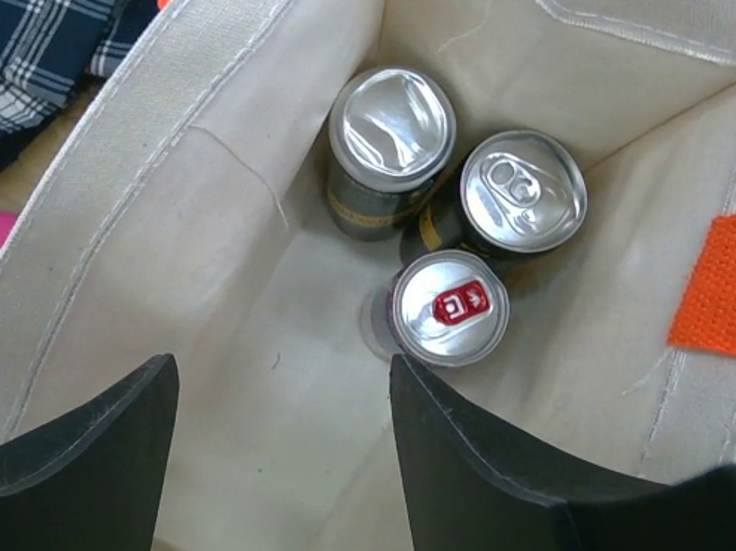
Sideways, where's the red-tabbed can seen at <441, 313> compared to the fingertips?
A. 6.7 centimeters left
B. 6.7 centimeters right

B. 6.7 centimeters right

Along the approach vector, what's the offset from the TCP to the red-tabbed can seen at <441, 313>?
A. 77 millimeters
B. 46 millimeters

A. 77 millimeters

